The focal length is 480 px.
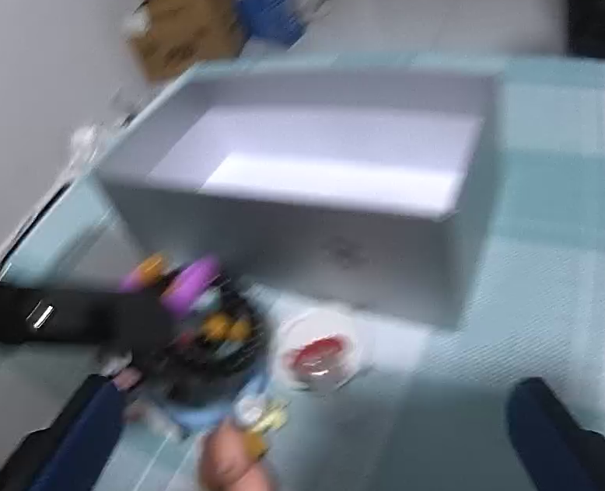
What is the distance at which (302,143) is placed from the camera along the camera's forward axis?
0.895ft

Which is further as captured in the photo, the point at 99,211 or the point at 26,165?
the point at 26,165

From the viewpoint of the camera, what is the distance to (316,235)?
0.169 metres

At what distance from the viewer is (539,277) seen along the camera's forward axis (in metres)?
0.186

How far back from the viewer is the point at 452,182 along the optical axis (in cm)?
23.8

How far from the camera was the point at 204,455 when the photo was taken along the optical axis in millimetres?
159

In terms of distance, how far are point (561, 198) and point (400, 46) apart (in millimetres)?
1200

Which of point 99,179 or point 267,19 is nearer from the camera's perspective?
point 99,179

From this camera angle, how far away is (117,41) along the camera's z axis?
3.859 ft

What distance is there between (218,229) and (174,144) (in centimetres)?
10.3

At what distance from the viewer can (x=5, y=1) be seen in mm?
851

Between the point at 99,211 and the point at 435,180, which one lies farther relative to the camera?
the point at 99,211

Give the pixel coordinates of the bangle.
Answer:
(190, 287)

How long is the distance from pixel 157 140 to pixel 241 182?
0.058 metres

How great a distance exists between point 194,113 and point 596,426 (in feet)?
0.874

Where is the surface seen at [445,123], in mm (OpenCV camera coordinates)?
(69, -59, 219)

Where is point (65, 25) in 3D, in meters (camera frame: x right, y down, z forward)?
(-0.604, -0.555, 1.017)

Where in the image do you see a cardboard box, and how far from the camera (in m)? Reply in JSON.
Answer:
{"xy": [190, 22], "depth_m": 1.085}

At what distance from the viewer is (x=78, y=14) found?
41.00 inches
